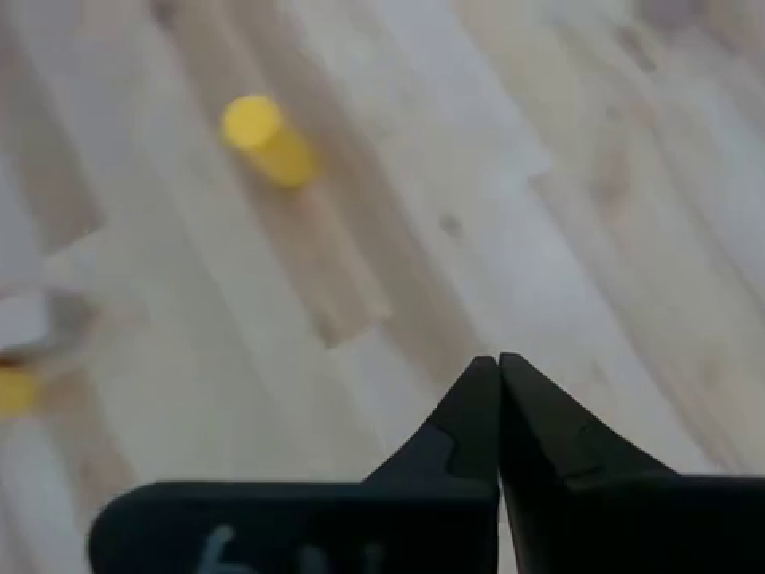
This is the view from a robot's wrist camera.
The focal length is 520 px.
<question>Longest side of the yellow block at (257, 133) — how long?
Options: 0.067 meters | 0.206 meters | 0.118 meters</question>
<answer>0.067 meters</answer>
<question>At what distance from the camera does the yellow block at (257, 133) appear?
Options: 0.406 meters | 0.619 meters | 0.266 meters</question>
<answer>0.266 meters</answer>
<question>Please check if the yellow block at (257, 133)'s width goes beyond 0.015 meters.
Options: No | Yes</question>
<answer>Yes</answer>
